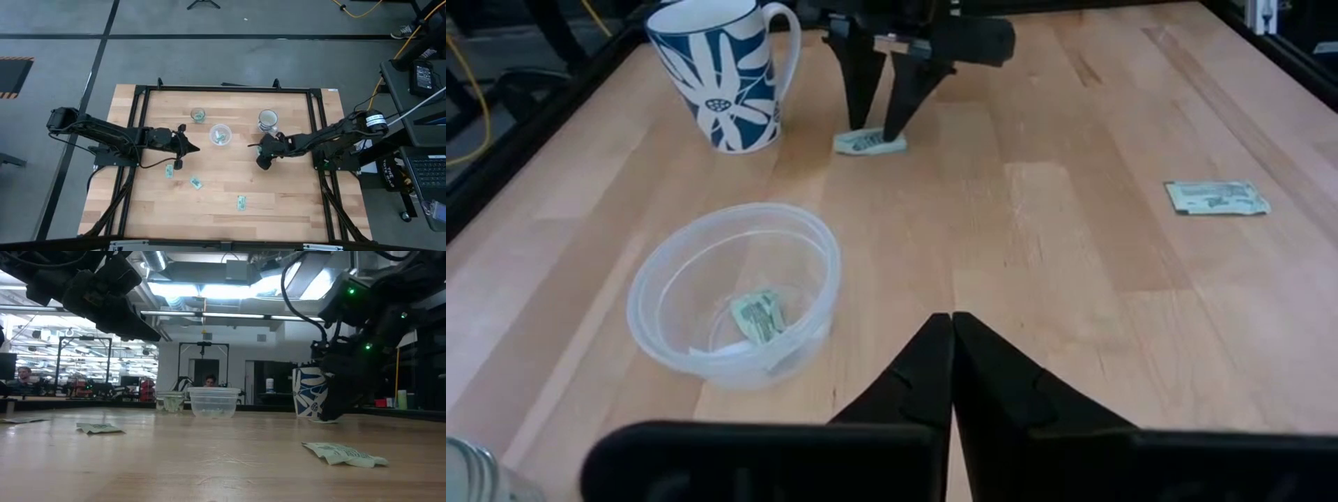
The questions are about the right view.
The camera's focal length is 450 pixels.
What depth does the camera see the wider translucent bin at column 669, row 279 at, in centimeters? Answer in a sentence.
The wider translucent bin at column 669, row 279 lies at roughly 24.5 cm from the camera.
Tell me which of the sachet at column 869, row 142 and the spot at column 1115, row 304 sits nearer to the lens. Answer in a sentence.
Looking at the sachet at column 869, row 142 and the spot at column 1115, row 304, the camera sits closer to the spot at column 1115, row 304.
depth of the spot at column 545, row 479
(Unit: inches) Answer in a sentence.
The range from the camera to the spot at column 545, row 479 is 8.4 in.
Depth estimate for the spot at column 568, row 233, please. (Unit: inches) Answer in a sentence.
The spot at column 568, row 233 has a depth from the camera of 13.3 in.
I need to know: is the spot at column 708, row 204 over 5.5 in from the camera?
Yes.
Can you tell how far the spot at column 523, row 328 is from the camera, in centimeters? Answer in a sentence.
From the lens, the spot at column 523, row 328 is about 27.6 cm away.
